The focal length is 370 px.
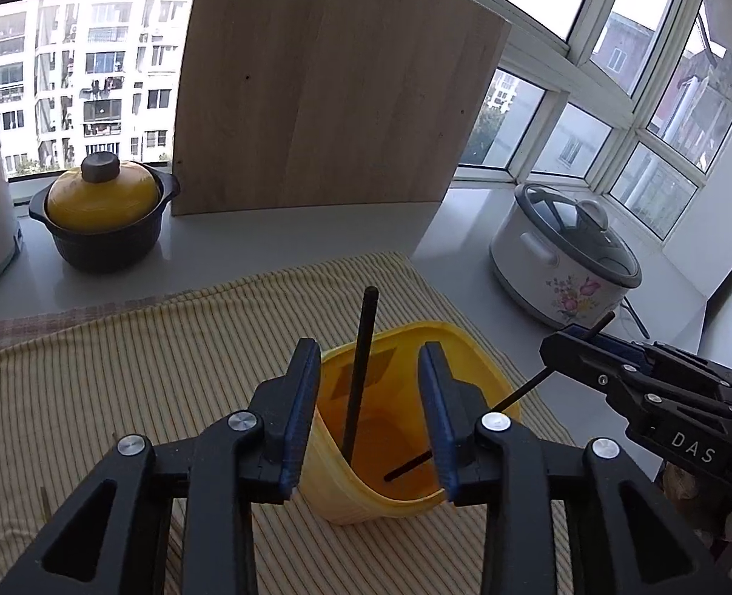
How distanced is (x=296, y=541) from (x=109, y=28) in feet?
2.049

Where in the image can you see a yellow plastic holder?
(408, 432)

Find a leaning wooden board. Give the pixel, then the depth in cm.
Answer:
(329, 74), 45.2 cm

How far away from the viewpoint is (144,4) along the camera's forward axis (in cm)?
31.4

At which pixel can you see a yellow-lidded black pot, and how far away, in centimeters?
[105,213], 32.1 centimeters

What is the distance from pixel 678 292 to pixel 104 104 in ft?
5.547

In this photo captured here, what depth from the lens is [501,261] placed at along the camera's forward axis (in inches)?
23.04

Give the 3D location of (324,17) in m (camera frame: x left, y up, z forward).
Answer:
(0.055, 0.361, 0.385)

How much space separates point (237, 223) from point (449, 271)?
34.0 centimetres

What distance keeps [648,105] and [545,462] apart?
1.867 metres

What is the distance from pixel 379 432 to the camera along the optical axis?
13.70 inches

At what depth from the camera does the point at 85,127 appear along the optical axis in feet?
1.299

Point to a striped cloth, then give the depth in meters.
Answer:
(93, 389), 0.273 meters

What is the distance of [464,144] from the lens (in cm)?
69.8

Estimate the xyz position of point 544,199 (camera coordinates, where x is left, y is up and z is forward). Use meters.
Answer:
(-0.314, 0.166, 0.586)

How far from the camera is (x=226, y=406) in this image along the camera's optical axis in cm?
32.1

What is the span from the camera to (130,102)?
41.4cm

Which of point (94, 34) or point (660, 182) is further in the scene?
point (660, 182)

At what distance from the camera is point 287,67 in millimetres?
414

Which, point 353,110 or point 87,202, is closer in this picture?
point 87,202

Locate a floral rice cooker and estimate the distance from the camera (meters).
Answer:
(566, 262), 0.481 meters

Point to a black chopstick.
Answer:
(359, 365)

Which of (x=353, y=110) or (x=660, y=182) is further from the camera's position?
(x=660, y=182)
